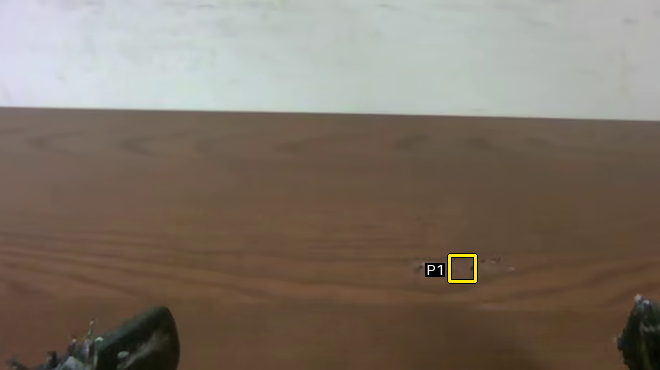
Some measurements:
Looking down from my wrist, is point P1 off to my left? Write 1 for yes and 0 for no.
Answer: 0
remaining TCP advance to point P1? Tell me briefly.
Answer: Approximately 22.7 cm.
